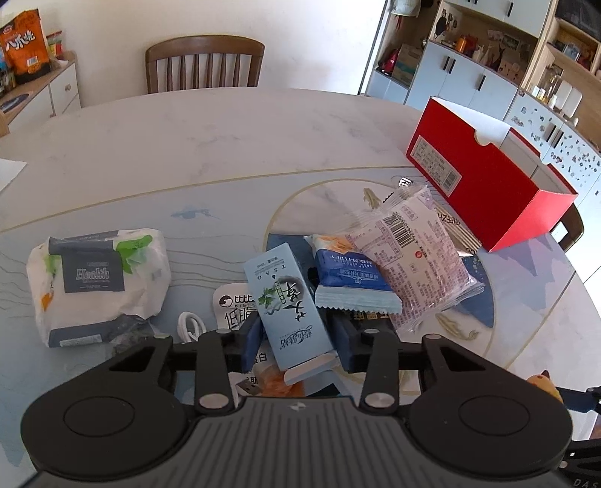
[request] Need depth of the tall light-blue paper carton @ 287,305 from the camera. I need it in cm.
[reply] roughly 15.1 centimeters
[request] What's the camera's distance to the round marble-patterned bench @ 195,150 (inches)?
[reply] roughly 12.5 inches
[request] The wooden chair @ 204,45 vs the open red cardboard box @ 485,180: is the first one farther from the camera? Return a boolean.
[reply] true
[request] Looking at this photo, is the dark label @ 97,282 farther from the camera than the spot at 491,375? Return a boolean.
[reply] true
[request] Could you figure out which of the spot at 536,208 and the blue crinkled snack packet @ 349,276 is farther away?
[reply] the spot at 536,208
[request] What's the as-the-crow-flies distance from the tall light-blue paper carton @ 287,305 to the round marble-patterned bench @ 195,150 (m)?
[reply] roughly 0.254 meters
